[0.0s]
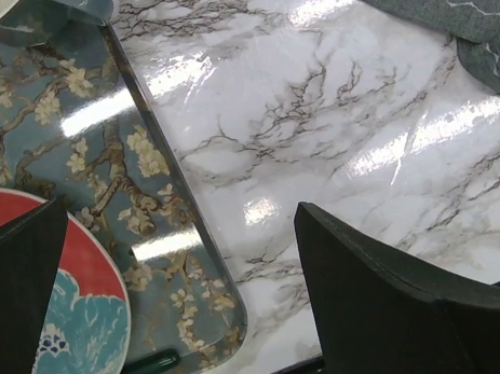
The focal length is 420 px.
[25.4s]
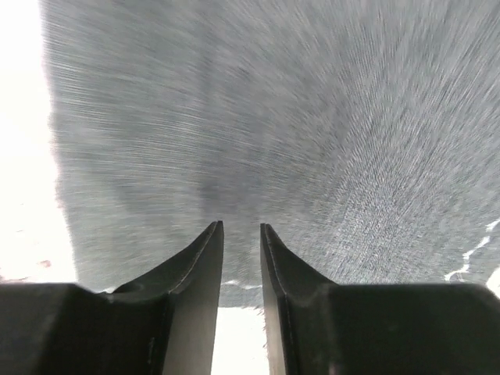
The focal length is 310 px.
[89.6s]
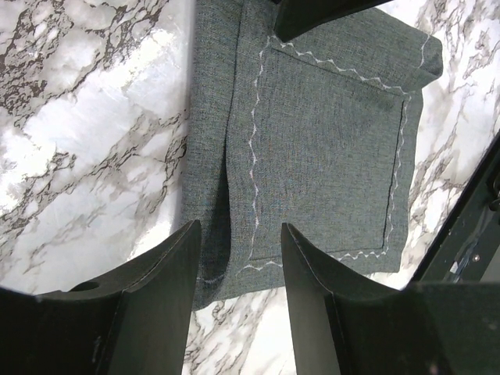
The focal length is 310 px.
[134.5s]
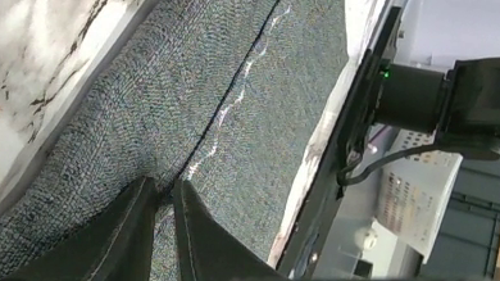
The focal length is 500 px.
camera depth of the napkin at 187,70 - 0.14 metres
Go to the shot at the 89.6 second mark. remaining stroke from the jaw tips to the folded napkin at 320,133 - 0.12 metres
